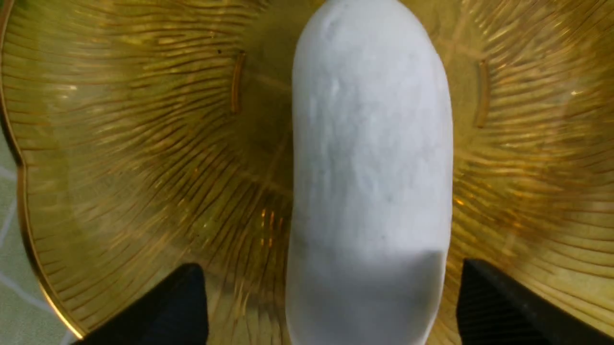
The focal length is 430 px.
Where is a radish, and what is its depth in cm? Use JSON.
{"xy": [369, 162], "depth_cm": 12.4}
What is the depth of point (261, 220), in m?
0.172
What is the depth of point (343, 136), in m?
0.126
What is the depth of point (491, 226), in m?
0.167
